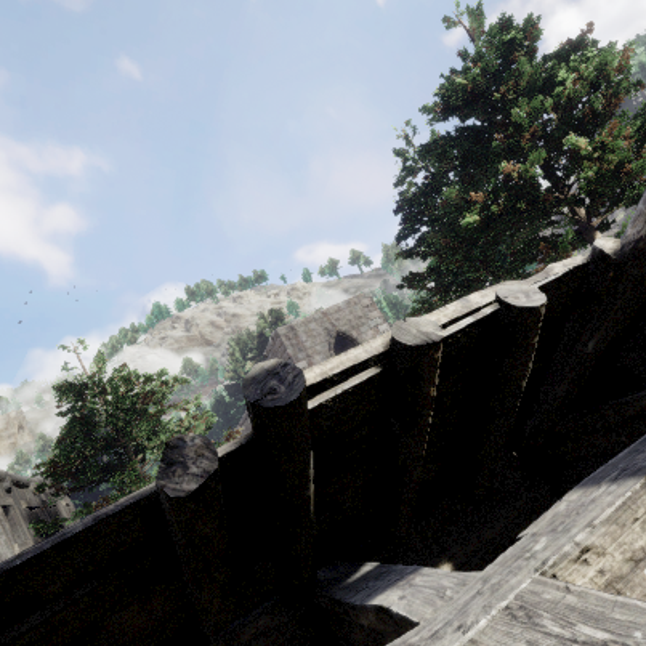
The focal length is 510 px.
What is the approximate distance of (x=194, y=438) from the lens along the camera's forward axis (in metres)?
2.23

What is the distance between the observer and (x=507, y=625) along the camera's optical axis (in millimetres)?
1701

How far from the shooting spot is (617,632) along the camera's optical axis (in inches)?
54.7

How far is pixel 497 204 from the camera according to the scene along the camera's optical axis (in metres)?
8.59

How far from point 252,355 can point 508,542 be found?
198 feet

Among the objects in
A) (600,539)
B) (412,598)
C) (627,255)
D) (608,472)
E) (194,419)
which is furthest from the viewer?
(194,419)

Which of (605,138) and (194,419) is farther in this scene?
(194,419)

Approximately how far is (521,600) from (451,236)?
9.52m

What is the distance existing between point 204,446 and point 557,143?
36.1 feet

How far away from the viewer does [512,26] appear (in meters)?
9.50

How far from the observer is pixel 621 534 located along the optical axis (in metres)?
2.08

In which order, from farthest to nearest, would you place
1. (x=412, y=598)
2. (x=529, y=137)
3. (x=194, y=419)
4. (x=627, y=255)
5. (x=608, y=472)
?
(x=194, y=419) → (x=529, y=137) → (x=627, y=255) → (x=608, y=472) → (x=412, y=598)

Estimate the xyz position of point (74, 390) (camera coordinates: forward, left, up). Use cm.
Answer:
(1363, 659, -180)

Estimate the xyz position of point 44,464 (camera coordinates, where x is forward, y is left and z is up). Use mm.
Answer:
(13260, 7213, -3662)

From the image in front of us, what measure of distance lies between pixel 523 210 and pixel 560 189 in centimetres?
179

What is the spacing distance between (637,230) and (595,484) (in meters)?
1.78

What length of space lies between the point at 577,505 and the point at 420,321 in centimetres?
117

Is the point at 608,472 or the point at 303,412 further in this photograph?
the point at 608,472

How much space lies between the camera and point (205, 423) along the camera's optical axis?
13932 mm

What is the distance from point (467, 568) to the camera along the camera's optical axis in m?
4.34

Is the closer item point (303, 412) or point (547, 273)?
point (303, 412)

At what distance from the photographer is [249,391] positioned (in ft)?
7.14

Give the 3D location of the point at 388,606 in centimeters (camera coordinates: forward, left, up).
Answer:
(237, -31, -133)
